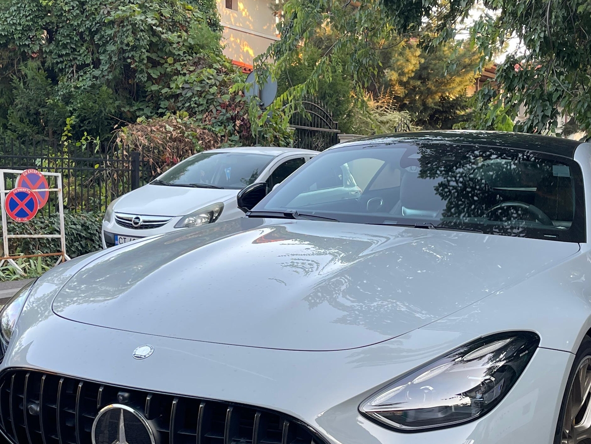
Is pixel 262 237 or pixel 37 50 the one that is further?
pixel 37 50

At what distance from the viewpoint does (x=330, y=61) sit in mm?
15886

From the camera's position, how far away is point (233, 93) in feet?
56.2

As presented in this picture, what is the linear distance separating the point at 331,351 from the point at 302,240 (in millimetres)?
1103

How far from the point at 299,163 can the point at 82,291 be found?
8.27 m

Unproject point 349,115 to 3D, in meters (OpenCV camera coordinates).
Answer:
(1.37, -2.63, 24.21)

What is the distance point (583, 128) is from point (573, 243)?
770 cm

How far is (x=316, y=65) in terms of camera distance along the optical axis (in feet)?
54.7

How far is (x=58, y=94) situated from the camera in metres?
18.7

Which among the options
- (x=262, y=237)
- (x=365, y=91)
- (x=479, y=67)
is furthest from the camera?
(x=365, y=91)

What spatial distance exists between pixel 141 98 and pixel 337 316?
15705 mm

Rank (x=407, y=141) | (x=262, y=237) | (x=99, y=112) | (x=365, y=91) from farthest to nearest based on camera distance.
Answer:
(x=365, y=91)
(x=99, y=112)
(x=407, y=141)
(x=262, y=237)

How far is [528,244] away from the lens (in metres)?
3.79

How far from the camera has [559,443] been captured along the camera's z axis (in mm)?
3018

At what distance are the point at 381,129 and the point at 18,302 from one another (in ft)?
73.7

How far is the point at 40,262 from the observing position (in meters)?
12.1

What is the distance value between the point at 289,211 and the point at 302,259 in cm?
95

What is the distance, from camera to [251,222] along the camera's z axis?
4.41 meters

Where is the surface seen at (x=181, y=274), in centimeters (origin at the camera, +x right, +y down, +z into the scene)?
(-41, 19, 347)

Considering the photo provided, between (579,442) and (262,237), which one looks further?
(262,237)

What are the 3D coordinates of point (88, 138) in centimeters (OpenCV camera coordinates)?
(-385, -154, 1833)

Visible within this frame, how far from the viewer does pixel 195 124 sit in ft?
52.3

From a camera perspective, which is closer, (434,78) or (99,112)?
(99,112)
